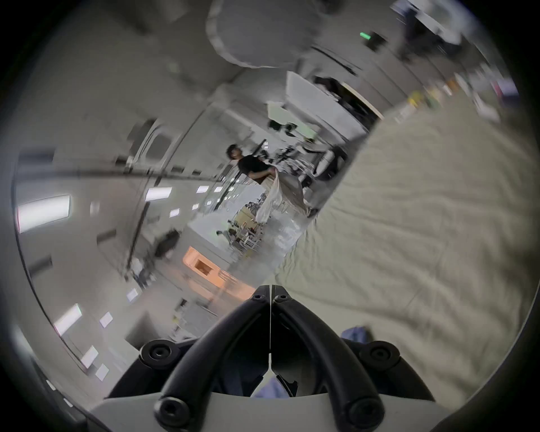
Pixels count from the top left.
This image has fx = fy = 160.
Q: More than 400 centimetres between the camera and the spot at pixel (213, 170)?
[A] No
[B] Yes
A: B
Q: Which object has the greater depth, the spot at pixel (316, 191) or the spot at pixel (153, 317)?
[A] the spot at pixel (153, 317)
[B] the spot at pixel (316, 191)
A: A
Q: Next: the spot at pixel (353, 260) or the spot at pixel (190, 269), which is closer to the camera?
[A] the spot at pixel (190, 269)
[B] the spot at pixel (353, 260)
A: B
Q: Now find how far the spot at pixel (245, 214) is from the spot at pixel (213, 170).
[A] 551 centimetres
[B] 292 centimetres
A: B
